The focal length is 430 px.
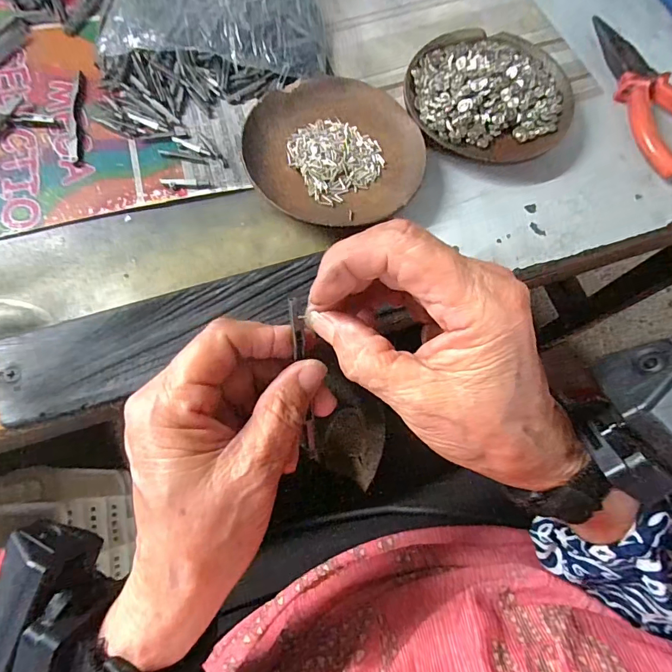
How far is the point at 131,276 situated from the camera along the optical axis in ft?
0.831

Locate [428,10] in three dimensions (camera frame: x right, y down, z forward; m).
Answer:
(0.074, -0.260, 0.339)

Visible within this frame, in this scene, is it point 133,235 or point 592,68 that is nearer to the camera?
point 133,235

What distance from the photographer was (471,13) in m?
0.340

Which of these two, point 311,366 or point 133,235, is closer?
point 311,366

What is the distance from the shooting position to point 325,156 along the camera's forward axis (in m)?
0.276

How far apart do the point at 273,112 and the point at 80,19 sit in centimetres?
18.1

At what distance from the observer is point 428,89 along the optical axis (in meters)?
0.293

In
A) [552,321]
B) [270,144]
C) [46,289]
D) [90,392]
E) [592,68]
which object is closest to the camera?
[90,392]

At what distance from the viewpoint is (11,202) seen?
26.3 centimetres

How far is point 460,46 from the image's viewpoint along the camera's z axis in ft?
1.011

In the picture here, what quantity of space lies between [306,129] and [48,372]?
0.705 feet

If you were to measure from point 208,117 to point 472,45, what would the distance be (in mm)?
198

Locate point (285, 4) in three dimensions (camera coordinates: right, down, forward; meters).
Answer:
(-0.036, -0.238, 0.302)

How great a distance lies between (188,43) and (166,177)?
0.103m

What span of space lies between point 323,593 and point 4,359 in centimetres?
23.4

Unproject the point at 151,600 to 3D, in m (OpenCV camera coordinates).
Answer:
(-0.068, 0.097, 0.156)

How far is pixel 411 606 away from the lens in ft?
0.818

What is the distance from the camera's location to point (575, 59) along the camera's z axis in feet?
1.088

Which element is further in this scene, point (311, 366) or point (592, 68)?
point (592, 68)

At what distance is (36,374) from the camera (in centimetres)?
22.3

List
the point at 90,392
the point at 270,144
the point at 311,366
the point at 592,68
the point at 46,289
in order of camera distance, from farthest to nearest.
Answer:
the point at 592,68 > the point at 270,144 > the point at 46,289 > the point at 90,392 > the point at 311,366

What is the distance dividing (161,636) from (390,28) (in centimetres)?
40.8
